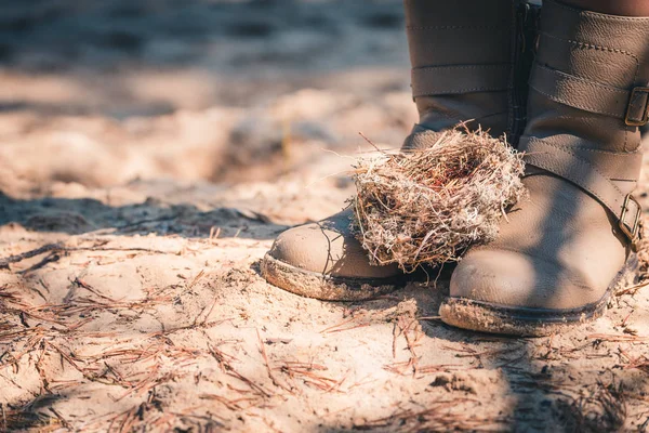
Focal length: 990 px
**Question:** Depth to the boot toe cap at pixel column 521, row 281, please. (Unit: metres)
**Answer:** around 0.573 m

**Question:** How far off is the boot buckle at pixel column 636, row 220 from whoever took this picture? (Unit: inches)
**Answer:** around 24.5 in

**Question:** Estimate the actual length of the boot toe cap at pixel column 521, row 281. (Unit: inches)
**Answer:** around 3.5 in

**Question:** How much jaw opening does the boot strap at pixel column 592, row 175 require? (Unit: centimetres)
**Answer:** around 2.7 cm

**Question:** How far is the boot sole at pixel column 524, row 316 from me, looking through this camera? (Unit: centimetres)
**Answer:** around 56.8 cm

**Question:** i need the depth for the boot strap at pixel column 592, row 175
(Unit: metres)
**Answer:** around 0.606 m

